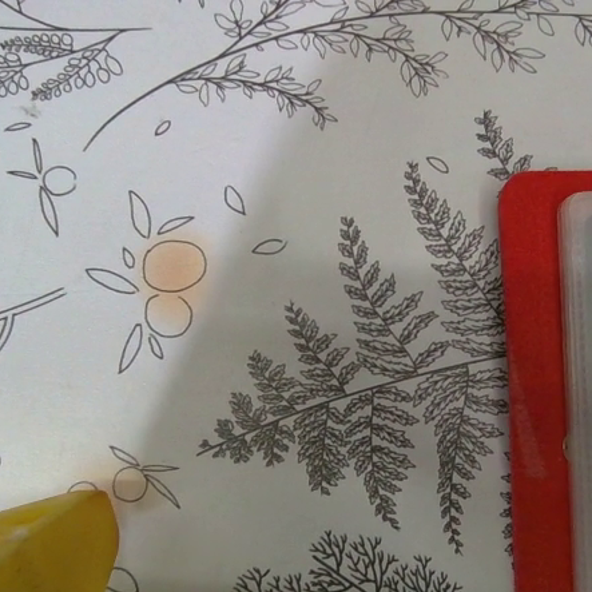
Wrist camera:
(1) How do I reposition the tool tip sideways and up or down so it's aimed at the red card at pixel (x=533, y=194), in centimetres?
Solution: right: 3.3cm, up: 4.9cm
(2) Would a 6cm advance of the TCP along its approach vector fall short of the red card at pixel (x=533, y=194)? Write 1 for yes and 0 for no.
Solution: 0
